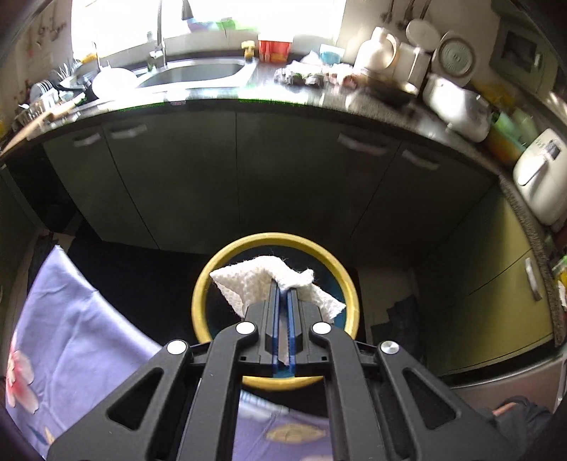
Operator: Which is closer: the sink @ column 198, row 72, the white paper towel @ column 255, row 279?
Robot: white paper towel
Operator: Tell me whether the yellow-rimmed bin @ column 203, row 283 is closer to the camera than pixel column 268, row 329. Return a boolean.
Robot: false
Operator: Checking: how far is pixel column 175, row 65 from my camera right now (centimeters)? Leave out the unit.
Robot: 59.9
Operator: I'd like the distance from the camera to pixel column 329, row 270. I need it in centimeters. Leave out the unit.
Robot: 33.9
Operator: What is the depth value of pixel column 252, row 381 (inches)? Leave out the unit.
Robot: 8.2
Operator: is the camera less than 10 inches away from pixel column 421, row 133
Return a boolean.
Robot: false
